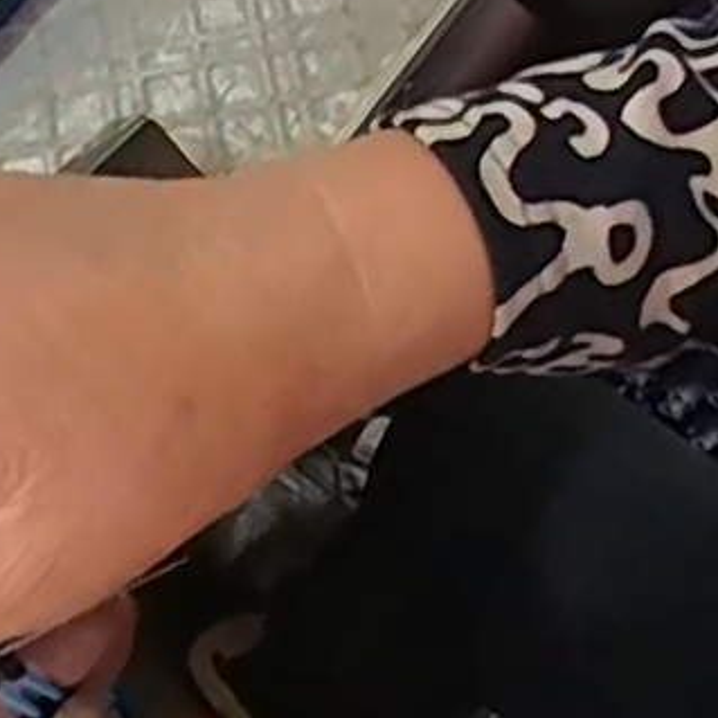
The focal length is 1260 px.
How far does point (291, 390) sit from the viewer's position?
0.209 meters

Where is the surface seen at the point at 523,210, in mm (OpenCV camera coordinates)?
(30, -27, 228)

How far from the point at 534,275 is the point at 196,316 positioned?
64 millimetres

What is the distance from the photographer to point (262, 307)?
0.207 meters

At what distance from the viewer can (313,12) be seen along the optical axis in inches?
16.39

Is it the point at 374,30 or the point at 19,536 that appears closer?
the point at 19,536

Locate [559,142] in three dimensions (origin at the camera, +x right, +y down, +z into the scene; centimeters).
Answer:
(3.8, -4.1, 23.7)

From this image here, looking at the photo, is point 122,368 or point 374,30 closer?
point 122,368

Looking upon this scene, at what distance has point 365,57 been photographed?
1.338 feet

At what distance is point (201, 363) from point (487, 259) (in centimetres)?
5.7

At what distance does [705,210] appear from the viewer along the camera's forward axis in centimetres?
24.7

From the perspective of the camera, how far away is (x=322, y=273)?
215 millimetres

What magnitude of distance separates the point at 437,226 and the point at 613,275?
37mm

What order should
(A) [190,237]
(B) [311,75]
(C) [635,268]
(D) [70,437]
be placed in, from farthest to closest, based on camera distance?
(B) [311,75] → (C) [635,268] → (A) [190,237] → (D) [70,437]

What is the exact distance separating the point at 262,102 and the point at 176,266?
8.13 inches

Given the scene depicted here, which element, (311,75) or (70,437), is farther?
(311,75)

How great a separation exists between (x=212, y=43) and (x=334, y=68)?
0.041 meters

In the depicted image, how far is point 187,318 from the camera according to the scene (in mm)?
200

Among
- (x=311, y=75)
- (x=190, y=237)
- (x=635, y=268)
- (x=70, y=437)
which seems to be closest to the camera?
(x=70, y=437)

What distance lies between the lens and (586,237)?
0.232 m

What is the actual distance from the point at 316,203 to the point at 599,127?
59mm

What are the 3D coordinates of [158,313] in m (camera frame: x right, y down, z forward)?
(-0.031, -0.007, 0.198)

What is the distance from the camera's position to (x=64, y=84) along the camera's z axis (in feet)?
1.333
